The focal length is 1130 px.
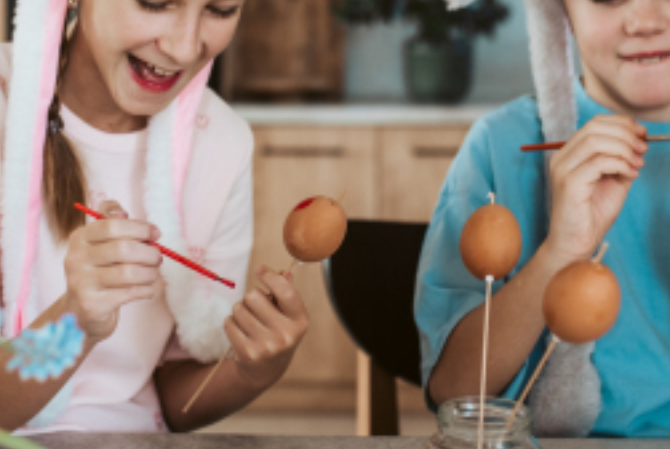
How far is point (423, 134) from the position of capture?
3.40 metres

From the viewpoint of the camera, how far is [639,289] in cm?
138

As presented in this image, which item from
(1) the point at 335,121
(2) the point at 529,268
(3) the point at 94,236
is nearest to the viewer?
(3) the point at 94,236

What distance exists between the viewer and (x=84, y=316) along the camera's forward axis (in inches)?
38.9

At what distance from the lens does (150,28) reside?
3.91 ft

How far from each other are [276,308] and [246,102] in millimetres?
2722

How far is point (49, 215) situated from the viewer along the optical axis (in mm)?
1337

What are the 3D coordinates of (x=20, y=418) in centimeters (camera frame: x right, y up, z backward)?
(-32, -20, -116)

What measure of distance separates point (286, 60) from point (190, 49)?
269 cm

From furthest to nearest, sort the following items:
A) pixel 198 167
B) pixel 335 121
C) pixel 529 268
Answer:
pixel 335 121 → pixel 198 167 → pixel 529 268

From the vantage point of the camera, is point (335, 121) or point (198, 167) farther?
point (335, 121)

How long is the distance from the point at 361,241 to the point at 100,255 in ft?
2.36

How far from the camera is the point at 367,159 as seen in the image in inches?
134

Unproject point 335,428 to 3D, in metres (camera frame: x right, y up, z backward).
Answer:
(0.00, -0.61, -3.50)

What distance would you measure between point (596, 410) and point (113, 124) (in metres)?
0.67

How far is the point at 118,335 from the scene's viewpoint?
55.8 inches

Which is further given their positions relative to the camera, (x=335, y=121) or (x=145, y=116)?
(x=335, y=121)

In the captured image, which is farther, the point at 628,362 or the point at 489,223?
the point at 628,362

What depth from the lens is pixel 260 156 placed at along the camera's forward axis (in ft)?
11.0

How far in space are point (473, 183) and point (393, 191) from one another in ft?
6.61

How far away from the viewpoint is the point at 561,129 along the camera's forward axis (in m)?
1.44

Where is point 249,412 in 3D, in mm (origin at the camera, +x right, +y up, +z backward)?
(-272, -590, -3629)

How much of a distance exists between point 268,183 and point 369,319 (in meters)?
1.79
